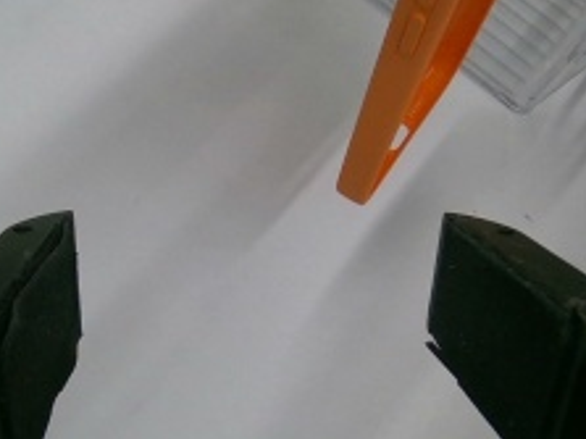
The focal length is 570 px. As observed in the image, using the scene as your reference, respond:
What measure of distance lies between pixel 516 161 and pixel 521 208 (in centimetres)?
2.5

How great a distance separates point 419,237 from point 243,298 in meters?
0.088

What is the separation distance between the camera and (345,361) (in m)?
0.251

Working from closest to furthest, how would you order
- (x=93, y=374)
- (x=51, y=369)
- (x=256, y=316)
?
(x=51, y=369) → (x=93, y=374) → (x=256, y=316)

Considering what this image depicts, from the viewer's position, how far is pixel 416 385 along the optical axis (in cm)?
25.4

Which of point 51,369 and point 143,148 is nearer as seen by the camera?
point 51,369

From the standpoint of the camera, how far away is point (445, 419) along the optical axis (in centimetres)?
25.2

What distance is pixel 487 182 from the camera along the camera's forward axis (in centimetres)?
29.1

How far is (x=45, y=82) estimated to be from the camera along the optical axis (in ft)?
0.861

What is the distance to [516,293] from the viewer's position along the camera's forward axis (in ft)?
0.247

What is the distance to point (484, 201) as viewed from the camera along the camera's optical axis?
11.34 inches

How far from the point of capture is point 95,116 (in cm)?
26.2

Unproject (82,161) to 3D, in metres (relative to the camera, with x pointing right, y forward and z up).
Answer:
(-0.097, 0.254, 0.027)

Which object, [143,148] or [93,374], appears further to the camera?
[143,148]

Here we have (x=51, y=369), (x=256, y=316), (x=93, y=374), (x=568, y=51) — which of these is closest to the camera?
(x=51, y=369)

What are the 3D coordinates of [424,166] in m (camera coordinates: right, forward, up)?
(0.062, 0.287, 0.025)

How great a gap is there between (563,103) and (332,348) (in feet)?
0.582

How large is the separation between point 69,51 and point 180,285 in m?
0.127

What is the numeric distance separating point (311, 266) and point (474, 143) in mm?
105

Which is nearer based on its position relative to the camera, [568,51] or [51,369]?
[51,369]

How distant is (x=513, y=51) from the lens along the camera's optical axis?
1.032ft

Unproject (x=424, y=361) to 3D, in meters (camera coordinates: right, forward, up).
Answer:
(0.057, 0.258, -0.063)

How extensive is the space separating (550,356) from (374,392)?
188mm
